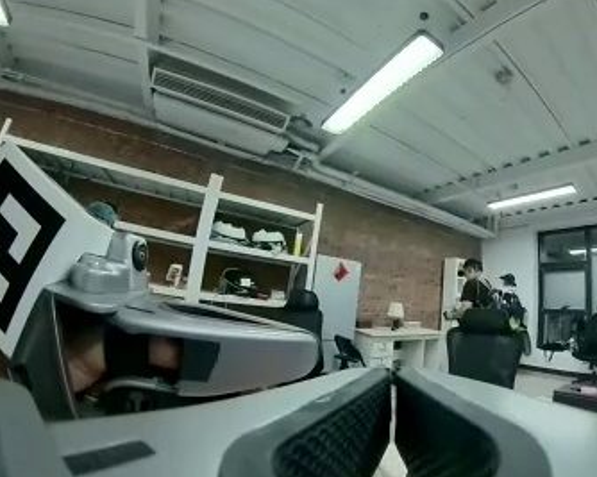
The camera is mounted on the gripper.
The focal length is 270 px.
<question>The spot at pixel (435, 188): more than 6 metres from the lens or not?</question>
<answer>No</answer>
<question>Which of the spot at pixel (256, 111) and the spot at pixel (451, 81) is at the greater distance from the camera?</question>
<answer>The spot at pixel (256, 111) is further away.</answer>
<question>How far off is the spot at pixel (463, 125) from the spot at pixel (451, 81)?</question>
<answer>They're about 0.65 metres apart.</answer>
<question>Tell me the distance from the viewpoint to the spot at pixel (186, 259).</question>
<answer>The depth is 2.91 metres.</answer>
